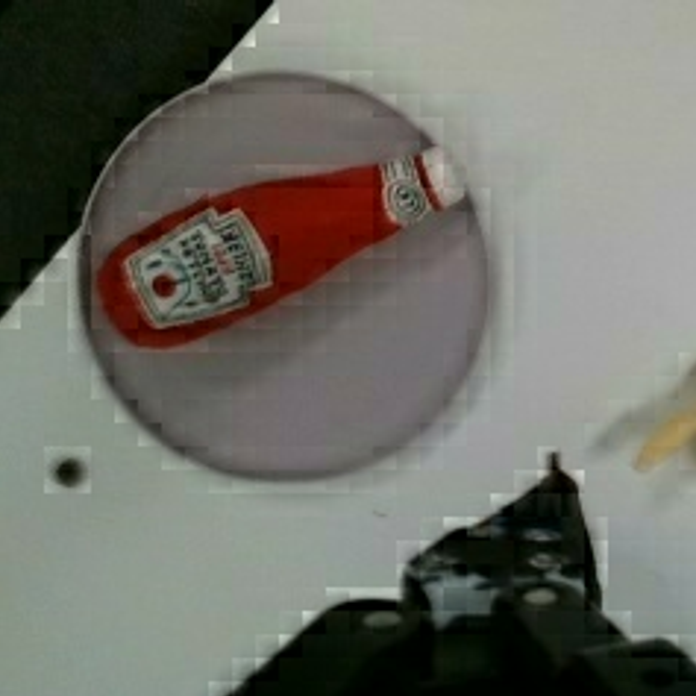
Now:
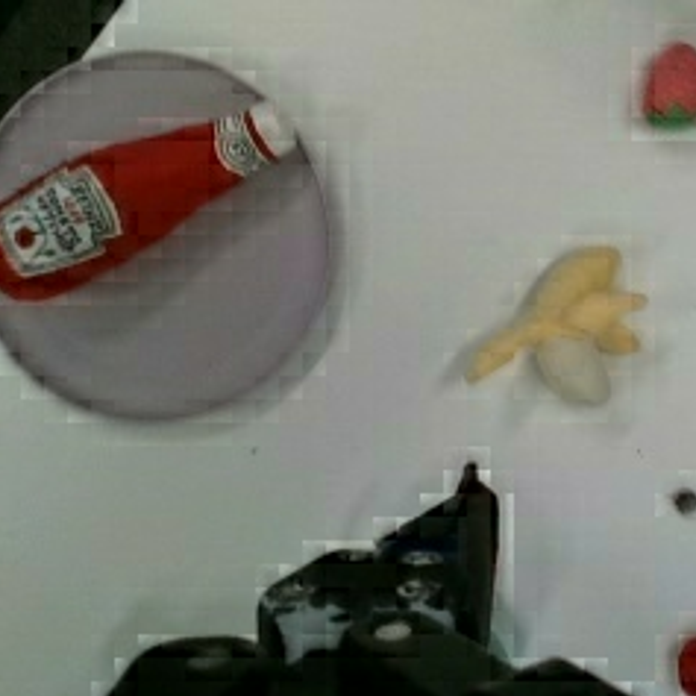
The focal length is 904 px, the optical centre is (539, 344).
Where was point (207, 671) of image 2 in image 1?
on the gripper
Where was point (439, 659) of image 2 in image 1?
on the gripper
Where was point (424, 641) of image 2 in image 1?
on the gripper
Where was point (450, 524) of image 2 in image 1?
on the gripper
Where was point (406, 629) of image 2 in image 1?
on the gripper
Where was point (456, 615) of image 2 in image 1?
on the gripper
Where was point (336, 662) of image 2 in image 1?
on the gripper
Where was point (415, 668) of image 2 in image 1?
on the gripper
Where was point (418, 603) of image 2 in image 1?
on the gripper
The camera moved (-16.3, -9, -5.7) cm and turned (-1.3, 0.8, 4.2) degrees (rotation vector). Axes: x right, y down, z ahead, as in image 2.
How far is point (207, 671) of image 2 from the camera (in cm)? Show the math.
In image 1: it moves with the camera, so can't triangulate
Depth by eye ≈ 9.3 cm
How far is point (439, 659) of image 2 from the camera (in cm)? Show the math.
In image 1: it moves with the camera, so can't triangulate
Depth by eye ≈ 9.6 cm
